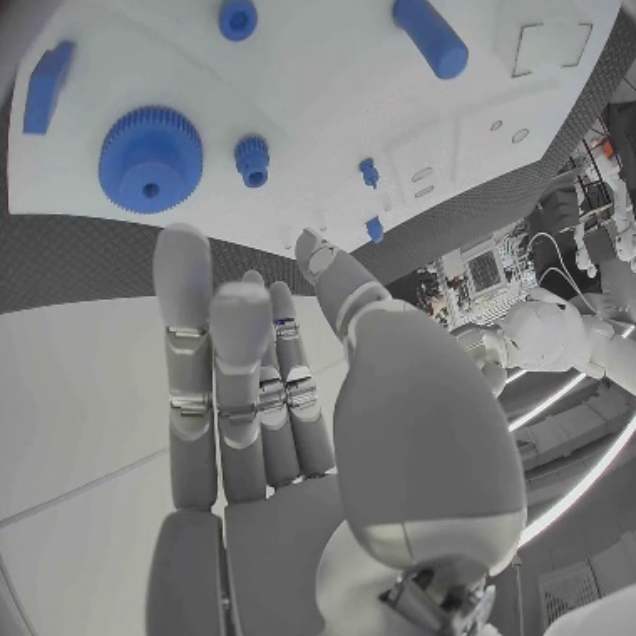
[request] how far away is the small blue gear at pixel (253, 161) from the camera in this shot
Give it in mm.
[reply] 132mm
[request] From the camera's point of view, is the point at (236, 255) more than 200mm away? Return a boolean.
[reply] True
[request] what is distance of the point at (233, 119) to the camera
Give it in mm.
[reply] 115mm
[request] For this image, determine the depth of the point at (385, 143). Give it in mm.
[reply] 172mm
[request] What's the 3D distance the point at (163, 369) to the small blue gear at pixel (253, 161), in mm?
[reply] 816mm
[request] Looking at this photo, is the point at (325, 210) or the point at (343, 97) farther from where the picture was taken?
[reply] The point at (325, 210)
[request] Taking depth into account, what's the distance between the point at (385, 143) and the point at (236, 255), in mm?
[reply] 195mm
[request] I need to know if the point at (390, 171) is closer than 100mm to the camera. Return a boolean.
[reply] False
